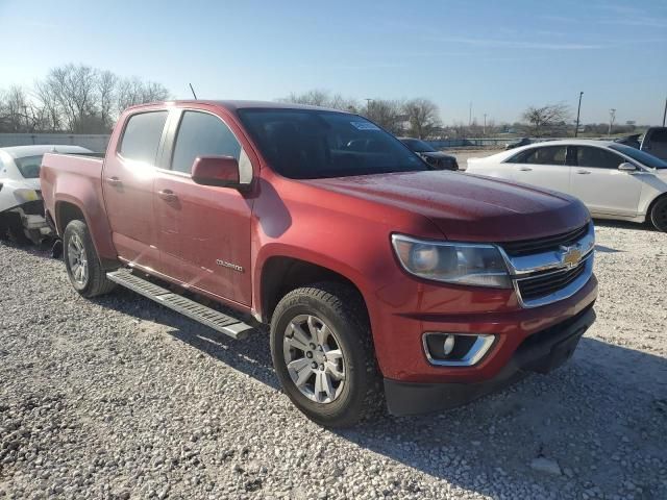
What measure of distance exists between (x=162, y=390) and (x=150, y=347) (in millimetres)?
817

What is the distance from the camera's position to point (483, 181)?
11.6 ft

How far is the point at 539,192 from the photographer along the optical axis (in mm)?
3373

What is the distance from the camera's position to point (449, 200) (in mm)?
2854

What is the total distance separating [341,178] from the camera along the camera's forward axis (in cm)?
336

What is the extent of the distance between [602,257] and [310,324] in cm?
532

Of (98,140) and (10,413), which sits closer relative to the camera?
(10,413)

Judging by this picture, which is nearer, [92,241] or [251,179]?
[251,179]

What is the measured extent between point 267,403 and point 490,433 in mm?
1385

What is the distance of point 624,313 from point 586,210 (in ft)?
6.70

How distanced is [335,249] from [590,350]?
101 inches

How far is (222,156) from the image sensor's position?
3.27 meters

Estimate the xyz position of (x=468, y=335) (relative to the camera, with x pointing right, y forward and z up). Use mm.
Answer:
(659, 2584, -420)

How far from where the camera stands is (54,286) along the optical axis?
6.09 m

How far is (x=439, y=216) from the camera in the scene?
2605mm

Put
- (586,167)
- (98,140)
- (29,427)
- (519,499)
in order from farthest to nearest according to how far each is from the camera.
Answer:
(98,140) → (586,167) → (29,427) → (519,499)

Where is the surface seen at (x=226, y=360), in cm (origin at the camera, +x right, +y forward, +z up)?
(-82, 407, -85)

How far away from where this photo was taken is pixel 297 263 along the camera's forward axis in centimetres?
319

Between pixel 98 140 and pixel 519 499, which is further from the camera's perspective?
pixel 98 140

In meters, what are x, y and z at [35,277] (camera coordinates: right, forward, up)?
(-3.66, 6.51, -0.34)

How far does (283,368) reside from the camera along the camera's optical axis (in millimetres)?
3248

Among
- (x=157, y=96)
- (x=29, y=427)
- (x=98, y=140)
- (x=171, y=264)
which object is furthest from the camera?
(x=157, y=96)

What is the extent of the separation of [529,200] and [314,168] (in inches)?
53.6
